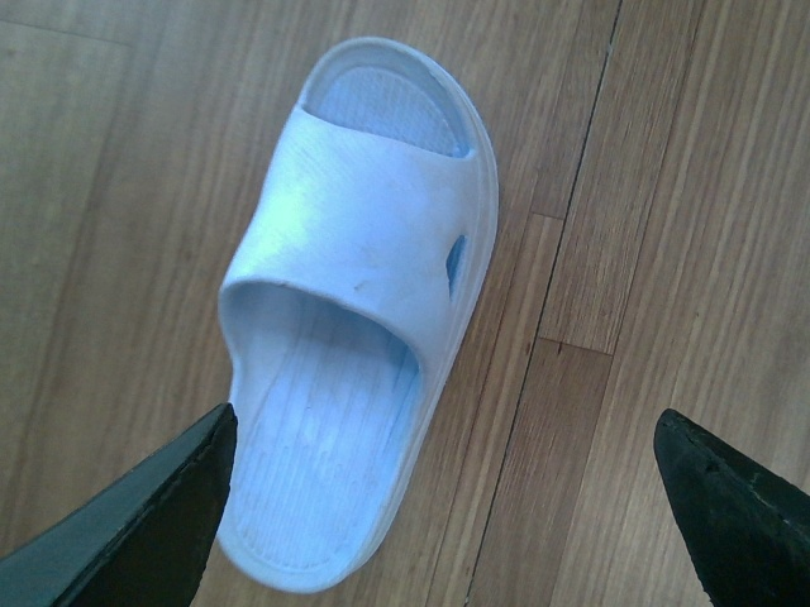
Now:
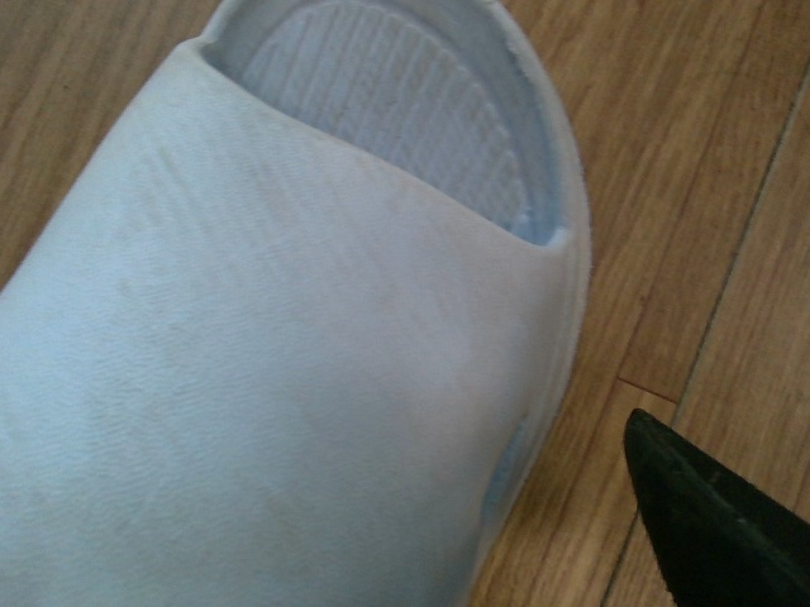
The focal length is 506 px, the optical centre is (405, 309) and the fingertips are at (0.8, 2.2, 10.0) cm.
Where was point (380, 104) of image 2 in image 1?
[380, 112]
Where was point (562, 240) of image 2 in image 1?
[472, 154]
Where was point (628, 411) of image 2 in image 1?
[538, 227]
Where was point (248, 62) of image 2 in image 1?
[319, 106]
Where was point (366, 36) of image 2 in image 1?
[368, 83]
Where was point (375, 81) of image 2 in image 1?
[376, 102]
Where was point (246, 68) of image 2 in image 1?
[318, 109]
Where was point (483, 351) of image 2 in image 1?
[433, 200]
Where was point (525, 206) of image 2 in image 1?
[456, 143]
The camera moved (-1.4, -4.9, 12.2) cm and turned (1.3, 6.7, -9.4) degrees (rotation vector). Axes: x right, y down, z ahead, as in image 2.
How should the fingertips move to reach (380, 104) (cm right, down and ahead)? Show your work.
Match in image 1: (380, 112)
Lens distortion: small, but there's too little parallax to triangulate reliably
Depth by eye ≈ 8.7 cm
Right of the camera = (x - centre x) * depth / focal length = (380 - 405) * 8.7 / 506 = -0.4 cm
Down from the camera = (y - centre y) * depth / focal length = (104 - 309) * 8.7 / 506 = -3.5 cm
From the fingertips = (right, down, depth) - fingertips = (-0.4, -3.5, 8.7) - (0.8, 2.2, 10.0) = (-1.2, -5.7, -1.3) cm
Is that point where the fingertips would close? no
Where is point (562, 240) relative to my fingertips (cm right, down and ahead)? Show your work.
Match in image 1: (472, 154)
Lens distortion: small
With the camera's turn undone = (472, 154) rotated by (-1.3, -6.7, 9.4) degrees = (435, 176)
Disparity in x = 435 - 562 = -127 px
Pixels from centre = 435 - 405 = 30 px
Depth = (focal length * move right - pixels from centre * move ahead) / disparity = (506 * (-1.4) - 30 * 12.2) / (-127) = (-708.4 - 366) / (-127) = -1074.4 / (-127) = 8.5 cm
Right of the camera = (x - centre x) * depth / focal length = (562 - 405) * 8.5 / 506 = 2.6 cm
Down from the camera = (y - centre y) * depth / focal length = (240 - 309) * 8.5 / 506 = -1.2 cm
From the fingertips = (right, down, depth) - fingertips = (2.6, -1.2, 8.5) - (0.8, 2.2, 10.0) = (1.8, -3.4, -1.5) cm
Is that point where the fingertips would close? no
